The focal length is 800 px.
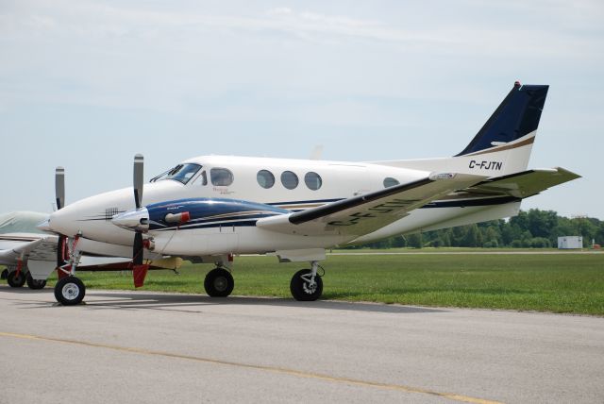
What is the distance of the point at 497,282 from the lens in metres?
26.8

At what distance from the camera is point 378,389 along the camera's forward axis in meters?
7.63

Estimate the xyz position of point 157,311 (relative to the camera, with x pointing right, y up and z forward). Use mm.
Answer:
(-2847, -2161, 15688)

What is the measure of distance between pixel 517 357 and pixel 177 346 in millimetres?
4292

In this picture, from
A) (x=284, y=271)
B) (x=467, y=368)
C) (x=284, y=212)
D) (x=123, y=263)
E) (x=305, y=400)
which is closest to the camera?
(x=305, y=400)

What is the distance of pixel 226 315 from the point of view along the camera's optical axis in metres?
14.8

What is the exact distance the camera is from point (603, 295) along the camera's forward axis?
19984 mm

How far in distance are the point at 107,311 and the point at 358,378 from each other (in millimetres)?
8867

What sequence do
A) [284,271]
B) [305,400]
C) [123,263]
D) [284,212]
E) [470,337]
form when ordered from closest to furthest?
[305,400] → [470,337] → [284,212] → [123,263] → [284,271]

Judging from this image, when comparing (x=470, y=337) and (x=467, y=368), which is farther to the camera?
(x=470, y=337)

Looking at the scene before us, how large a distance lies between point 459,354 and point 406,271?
27666 millimetres

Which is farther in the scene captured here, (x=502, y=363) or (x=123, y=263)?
(x=123, y=263)

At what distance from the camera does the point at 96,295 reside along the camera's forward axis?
21562 millimetres

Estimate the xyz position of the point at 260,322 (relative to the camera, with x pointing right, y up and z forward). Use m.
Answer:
(-0.71, -2.04, 13.55)

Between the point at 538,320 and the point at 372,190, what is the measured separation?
777cm

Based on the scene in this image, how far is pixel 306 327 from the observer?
12844 millimetres

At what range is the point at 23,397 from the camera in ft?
23.4

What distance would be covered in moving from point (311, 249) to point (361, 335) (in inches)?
290

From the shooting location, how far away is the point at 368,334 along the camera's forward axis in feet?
39.0

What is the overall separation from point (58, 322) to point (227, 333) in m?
3.39

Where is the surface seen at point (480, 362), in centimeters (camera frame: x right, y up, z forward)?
(206, -185, 918)

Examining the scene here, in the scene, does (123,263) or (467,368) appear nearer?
(467,368)

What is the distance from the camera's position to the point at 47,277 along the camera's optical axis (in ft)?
83.7
